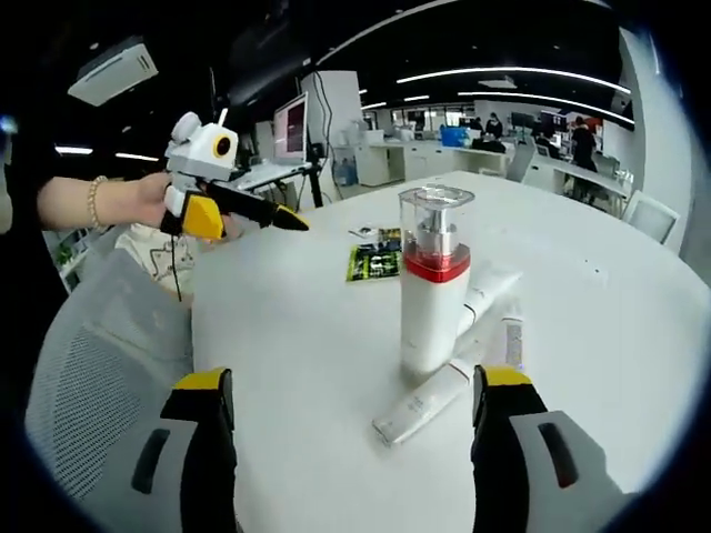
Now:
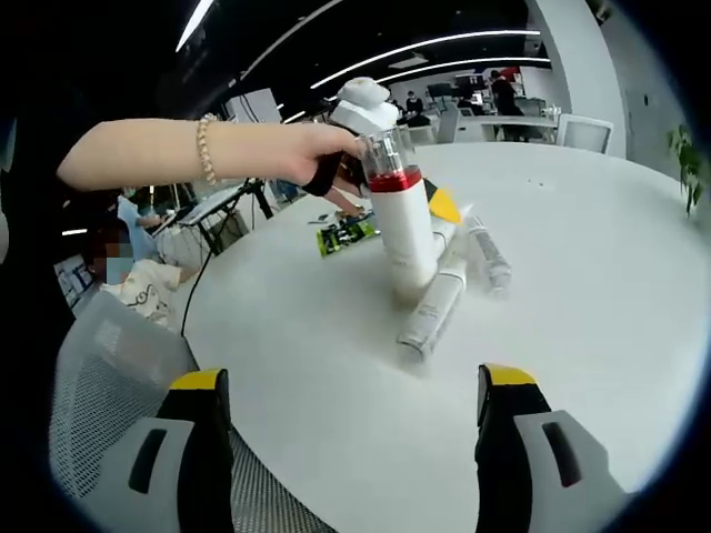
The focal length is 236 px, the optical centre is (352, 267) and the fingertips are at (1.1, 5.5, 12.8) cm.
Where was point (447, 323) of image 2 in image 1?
[430, 424]
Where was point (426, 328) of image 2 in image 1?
[404, 423]
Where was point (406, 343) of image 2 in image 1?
[378, 430]
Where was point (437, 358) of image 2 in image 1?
[406, 450]
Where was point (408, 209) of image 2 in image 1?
[437, 302]
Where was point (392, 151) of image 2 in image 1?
[444, 228]
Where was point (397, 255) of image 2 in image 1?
[410, 338]
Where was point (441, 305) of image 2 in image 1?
[430, 404]
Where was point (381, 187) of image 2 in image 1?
[417, 268]
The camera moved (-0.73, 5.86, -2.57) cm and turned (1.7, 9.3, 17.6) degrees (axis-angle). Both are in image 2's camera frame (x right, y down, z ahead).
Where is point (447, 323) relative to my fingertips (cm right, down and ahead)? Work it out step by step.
Same point in image 1: (430, 424)
Lens distortion: too large to triangulate
Depth ≈ 19.2 cm
Right of the camera ≈ 8.4 cm
Down from the camera ≈ 5.0 cm
From the fingertips = (right, down, depth) − fingertips = (8.4, 5.0, 19.2) − (1.1, 5.5, 12.8) = (7.3, -0.5, 6.4) cm
Between the fingers? no
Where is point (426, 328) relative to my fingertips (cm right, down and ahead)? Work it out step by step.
Same point in image 1: (404, 423)
Lens distortion: too large to triangulate
Depth ≈ 17.2 cm
Right of the camera ≈ 5.7 cm
Down from the camera ≈ 4.7 cm
From the fingertips = (right, down, depth) − fingertips = (5.7, 4.7, 17.2) − (1.1, 5.5, 12.8) = (4.6, -0.8, 4.4) cm
Between the fingers? no
